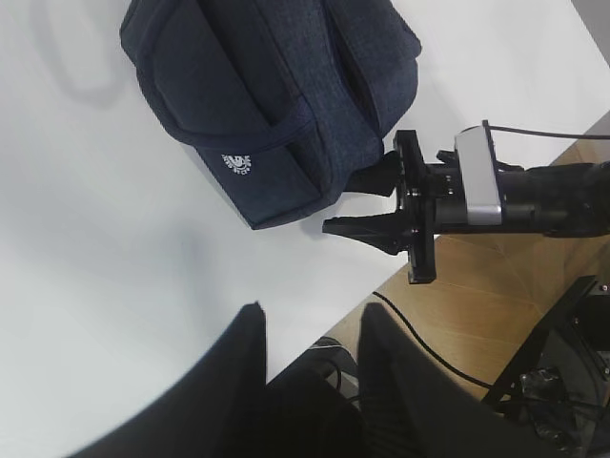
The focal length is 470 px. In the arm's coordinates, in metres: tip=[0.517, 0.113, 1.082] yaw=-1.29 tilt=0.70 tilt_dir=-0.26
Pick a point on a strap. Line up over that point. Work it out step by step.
Strap: at (299, 119)
Where the gripper would land: (161, 321)
Offset right in the image ≈ 0.051 m
Offset up in the image ≈ 0.122 m
Image right, in the arm's axes = (cos(yaw), sin(yaw)) = (cos(-1.29), sin(-1.29)) = (0.277, -0.961)
Image up, in the arm's axes = (-sin(yaw), cos(yaw)) = (0.961, 0.277)
Move = offset right · image right + offset up · image up = 0.051 · (0.277, -0.961) + 0.122 · (0.961, 0.277) = (0.131, -0.015) m
New position = tip + move = (0.517, 0.113) + (0.131, -0.015) = (0.648, 0.098) m
Length of the move = √(0.131² + (-0.015)²) = 0.132 m
Lined up to begin with (within 0.02 m)? 0.132 ≥ 0.02, so no
